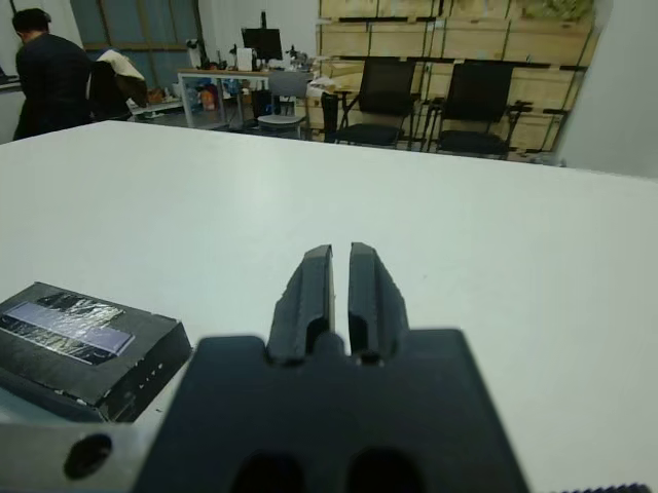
Depth estimate for point 612,383, please. (Unit: m) Just the number.

0.173

quick q: point 598,165 farther from cam than point 531,236?

Yep.

Please tell me the depth of point 227,225 as seen from the camera. (Unit: m) Just the number.

0.321

Point 148,178 — depth? (Unit: m) Just the number.

0.435

Estimate the camera's range to point 286,229. (Unit: m) Just the number.

0.318

From the viewpoint of this shot, is point 264,258 under 0.1 metres away?

Nope.

